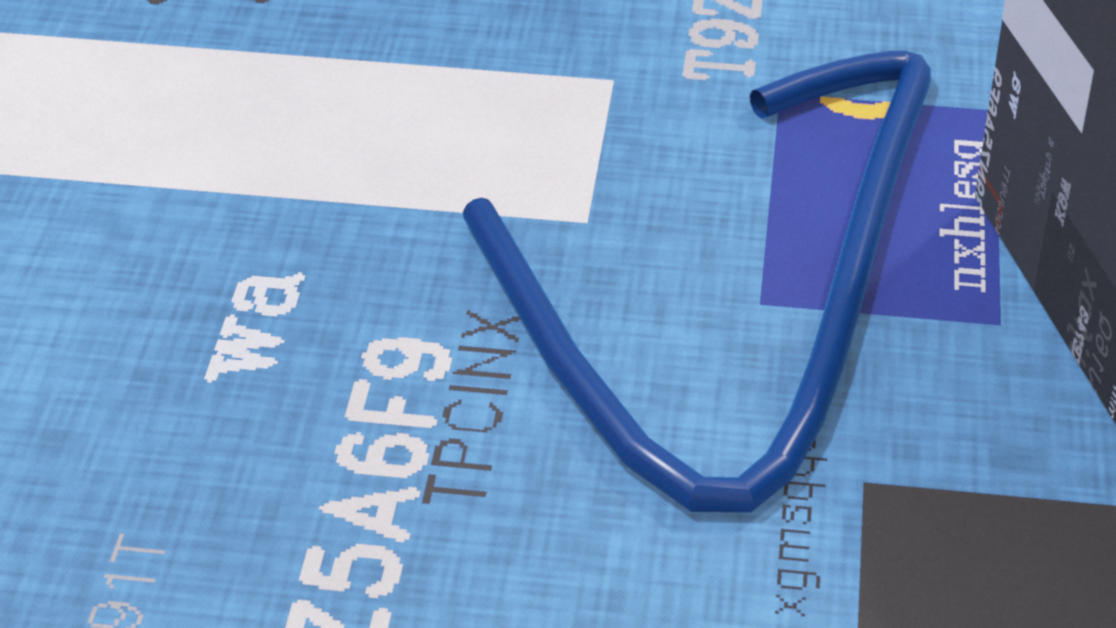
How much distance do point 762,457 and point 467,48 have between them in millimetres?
137

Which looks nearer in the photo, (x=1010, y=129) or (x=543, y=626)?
(x=543, y=626)

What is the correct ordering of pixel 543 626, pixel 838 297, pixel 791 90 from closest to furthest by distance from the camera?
pixel 543 626, pixel 838 297, pixel 791 90

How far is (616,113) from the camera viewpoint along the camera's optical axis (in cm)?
47.5

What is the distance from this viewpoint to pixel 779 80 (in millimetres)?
473

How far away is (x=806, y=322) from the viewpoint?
427mm

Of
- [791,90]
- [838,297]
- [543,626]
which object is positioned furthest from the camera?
[791,90]

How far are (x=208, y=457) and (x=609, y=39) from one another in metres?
0.143

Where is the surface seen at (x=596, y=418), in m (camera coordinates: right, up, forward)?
(0.007, -0.018, 0.402)

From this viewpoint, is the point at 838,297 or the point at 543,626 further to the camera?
the point at 838,297

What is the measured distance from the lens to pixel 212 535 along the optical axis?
38.7 cm

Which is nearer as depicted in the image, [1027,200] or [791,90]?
[1027,200]

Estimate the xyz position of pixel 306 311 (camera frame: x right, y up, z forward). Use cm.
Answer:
(-4.6, 0.0, 42.9)

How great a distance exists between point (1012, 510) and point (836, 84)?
11.8 cm

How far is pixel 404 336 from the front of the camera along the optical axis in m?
0.424

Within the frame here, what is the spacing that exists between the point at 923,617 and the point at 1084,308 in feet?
0.232

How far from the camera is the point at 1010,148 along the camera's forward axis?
43.2 centimetres

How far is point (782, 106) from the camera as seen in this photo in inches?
18.58

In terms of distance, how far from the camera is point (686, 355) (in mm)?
421

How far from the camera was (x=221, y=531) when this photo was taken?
0.388 meters

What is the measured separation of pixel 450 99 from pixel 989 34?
0.116 m

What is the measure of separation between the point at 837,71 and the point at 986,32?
1.62 inches

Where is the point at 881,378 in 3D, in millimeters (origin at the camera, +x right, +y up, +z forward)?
(57, -11, 416)
